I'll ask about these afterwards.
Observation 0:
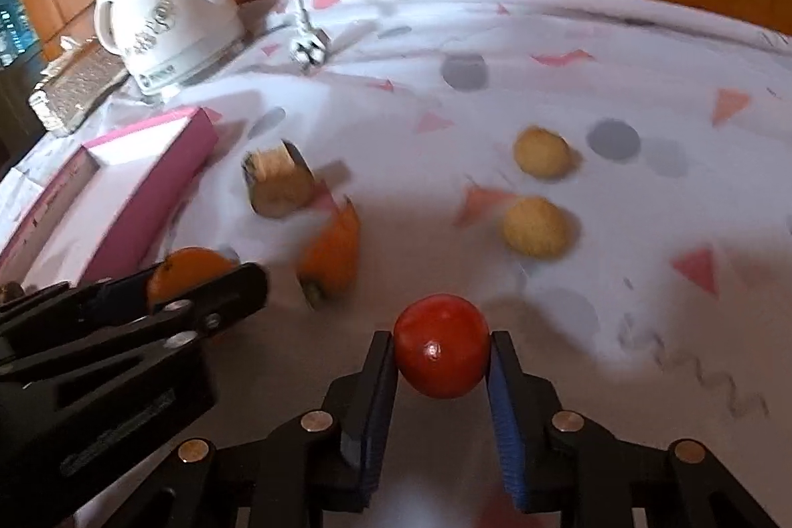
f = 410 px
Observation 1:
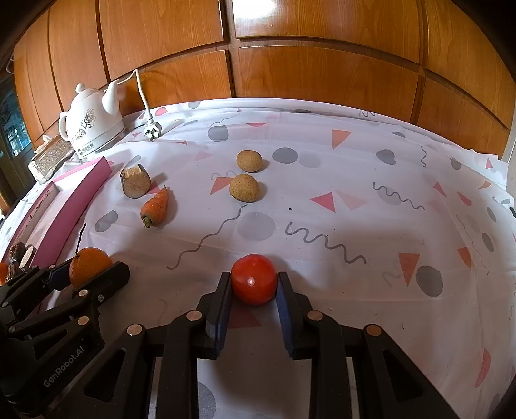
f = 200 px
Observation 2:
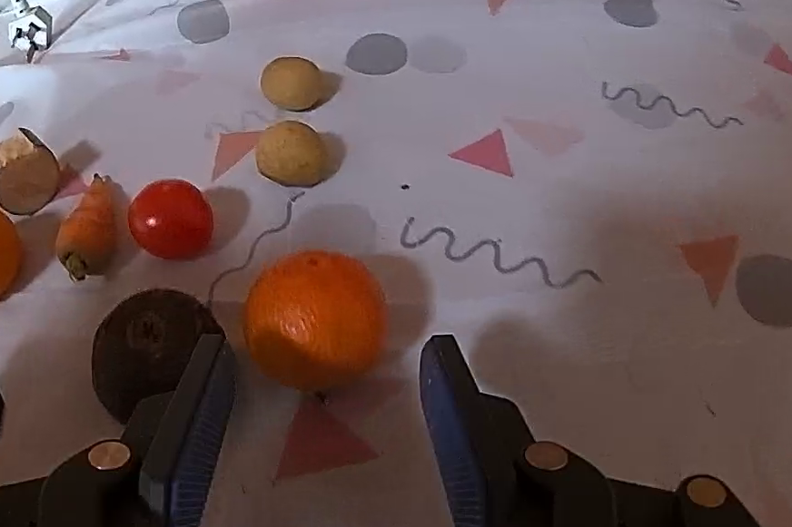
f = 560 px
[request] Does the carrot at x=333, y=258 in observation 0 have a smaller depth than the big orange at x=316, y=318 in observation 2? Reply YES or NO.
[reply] NO.
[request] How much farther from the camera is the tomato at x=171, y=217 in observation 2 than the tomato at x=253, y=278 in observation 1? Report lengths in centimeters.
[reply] 8.0 centimetres.
